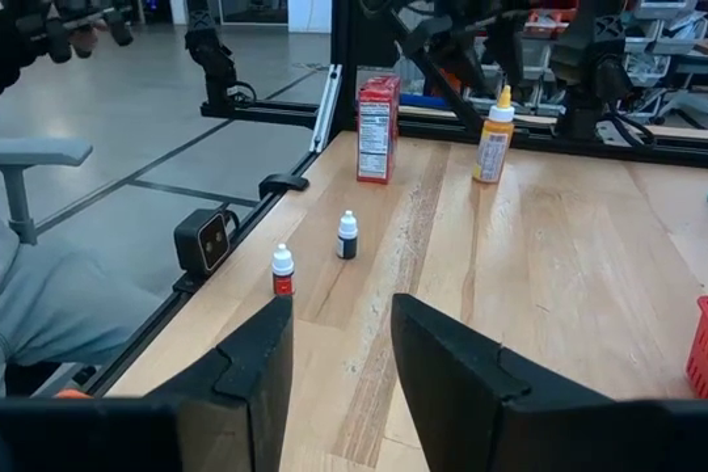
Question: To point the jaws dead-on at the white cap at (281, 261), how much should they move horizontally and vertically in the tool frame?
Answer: Left 2.6 centimetres, then down 8.8 centimetres.

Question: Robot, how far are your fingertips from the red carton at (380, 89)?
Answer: 44.5 centimetres.

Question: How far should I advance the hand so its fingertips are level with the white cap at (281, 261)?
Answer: 23.0 centimetres.

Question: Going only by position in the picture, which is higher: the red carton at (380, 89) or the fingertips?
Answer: The red carton at (380, 89).

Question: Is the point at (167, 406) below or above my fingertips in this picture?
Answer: Below.

